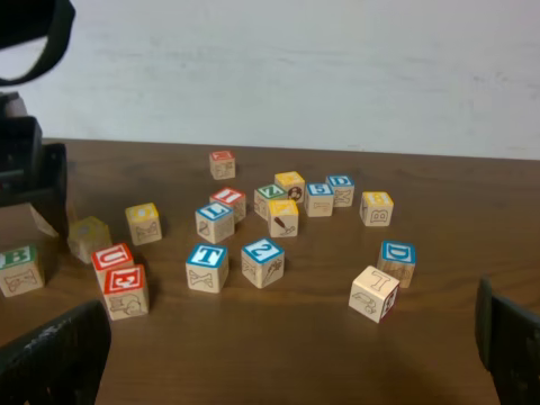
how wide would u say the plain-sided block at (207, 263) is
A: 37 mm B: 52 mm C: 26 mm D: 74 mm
A: 37 mm
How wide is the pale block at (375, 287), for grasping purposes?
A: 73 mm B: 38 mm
B: 38 mm
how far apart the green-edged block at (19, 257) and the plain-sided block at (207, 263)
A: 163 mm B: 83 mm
A: 163 mm
